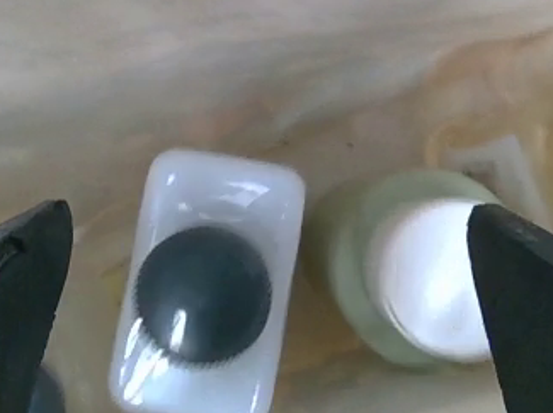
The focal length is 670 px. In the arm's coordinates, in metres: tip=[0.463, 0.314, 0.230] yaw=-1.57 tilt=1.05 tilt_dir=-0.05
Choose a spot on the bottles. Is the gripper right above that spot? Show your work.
Bottles: pixel (206, 289)
Spot straight below the gripper: (262, 217)
Error right in the picture ~ -0.015 m
Error up in the picture ~ -0.018 m
Picture right, in the arm's axes = (cos(yaw), sin(yaw)) = (cos(-1.57), sin(-1.57)) = (0.001, -1.000)
Picture up, in the arm's axes = (-sin(yaw), cos(yaw)) = (1.000, 0.001)
Move = error right * picture right + error up * picture up = -0.015 * (0.001, -1.000) + (-0.018) * (1.000, 0.001) = (-0.018, 0.015) m
Target = tip + move = (0.463, 0.314) + (-0.018, 0.015) = (0.445, 0.329) m
Length of the move = sqrt((-0.018)**2 + 0.015**2) = 0.023 m
Lined up (within 0.02 m)? 0.023 >= 0.02, so no
